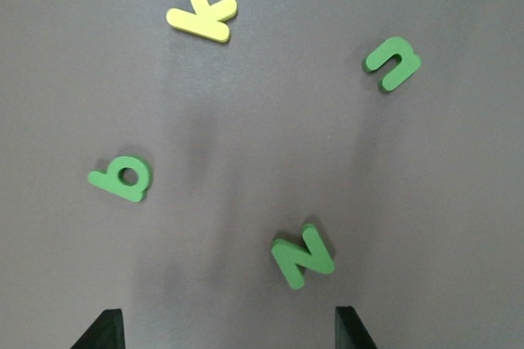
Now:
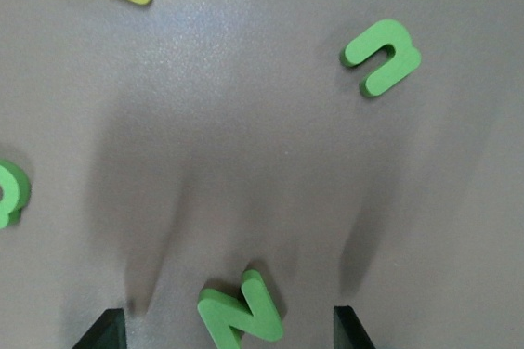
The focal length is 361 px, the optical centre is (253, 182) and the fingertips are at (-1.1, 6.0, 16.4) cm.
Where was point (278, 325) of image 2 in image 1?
[330, 262]
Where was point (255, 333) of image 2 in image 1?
[314, 268]
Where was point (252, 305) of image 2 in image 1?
[310, 248]
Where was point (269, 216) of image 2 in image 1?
[319, 183]
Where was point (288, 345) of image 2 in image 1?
[339, 277]
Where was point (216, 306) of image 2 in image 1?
[285, 249]
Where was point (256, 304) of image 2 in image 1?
[313, 248]
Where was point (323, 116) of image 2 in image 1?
[353, 108]
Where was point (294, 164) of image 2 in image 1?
[335, 144]
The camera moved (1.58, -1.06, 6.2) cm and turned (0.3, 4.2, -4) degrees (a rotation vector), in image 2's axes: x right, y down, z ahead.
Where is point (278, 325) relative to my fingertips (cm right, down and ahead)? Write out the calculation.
In image 1: (330, 262)
Lens distortion: small
Corrected for the turn = (330, 262) rotated by (-0.3, -4.2, 4) degrees = (297, 267)
Shift in y = 267 - 325 = -58 px
Pixels from centre = 267 - 182 = 85 px
Depth = (focal length * move down - pixels from centre * move ahead) / shift = (361 * (-1.06) - 85 * 6.2) / (-58) = (-382.66 - 527) / (-58) = -909.66 / (-58) = 15.7 cm
Right of the camera = (x - centre x) * depth / focal length = (278 - 253) * 15.7 / 361 = 1.1 cm
Down from the camera = (y - centre y) * depth / focal length = (325 - 182) * 15.7 / 361 = 6.2 cm
From the fingertips = (right, down, depth) - fingertips = (1.1, 6.2, 15.7) - (-1.1, 6.0, 16.4) = (2.2, 0.2, -0.7) cm
Would closing now pinch that exact spot? maybe
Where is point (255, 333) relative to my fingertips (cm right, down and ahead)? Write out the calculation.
In image 1: (314, 268)
Lens distortion: small
Corrected for the turn = (314, 268) rotated by (-0.3, -4.2, 4) degrees = (281, 272)
Shift in y = 272 - 333 = -61 px
Pixels from centre = 272 - 182 = 90 px
Depth = (focal length * move down - pixels from centre * move ahead) / shift = (361 * (-1.06) - 90 * 6.2) / (-61) = (-382.66 - 558) / (-61) = -940.66 / (-61) = 15.4 cm
Right of the camera = (x - centre x) * depth / focal length = (255 - 253) * 15.4 / 361 = 0.1 cm
Down from the camera = (y - centre y) * depth / focal length = (333 - 182) * 15.4 / 361 = 6.4 cm
From the fingertips = (right, down, depth) - fingertips = (0.1, 6.4, 15.4) - (-1.1, 6.0, 16.4) = (1.2, 0.4, -1.0) cm
Would closing now pinch that exact spot? yes
